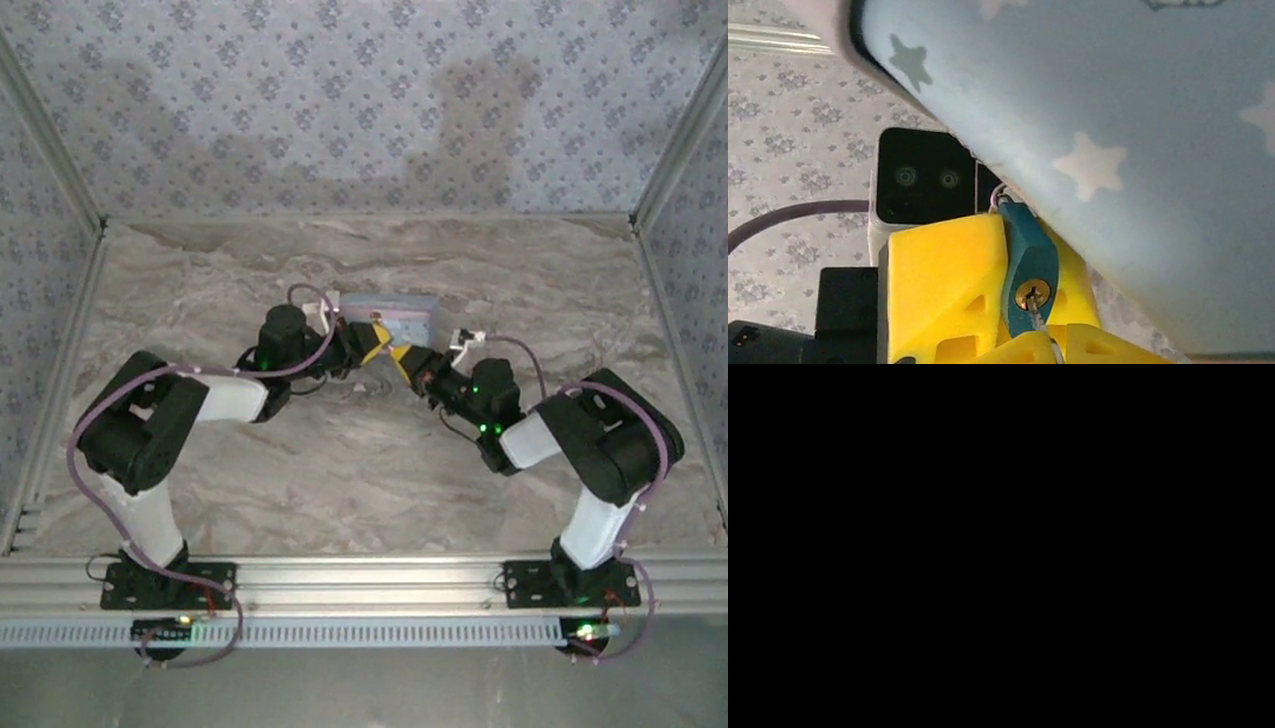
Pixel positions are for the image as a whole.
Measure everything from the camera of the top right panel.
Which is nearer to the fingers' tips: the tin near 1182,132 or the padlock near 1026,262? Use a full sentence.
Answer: The hand is nearer to either the tin near 1182,132 or the padlock near 1026,262, and that one is the padlock.
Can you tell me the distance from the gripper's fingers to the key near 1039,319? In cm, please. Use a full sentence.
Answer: The gap between the jaw tips and the key near 1039,319 is about 1.2cm.
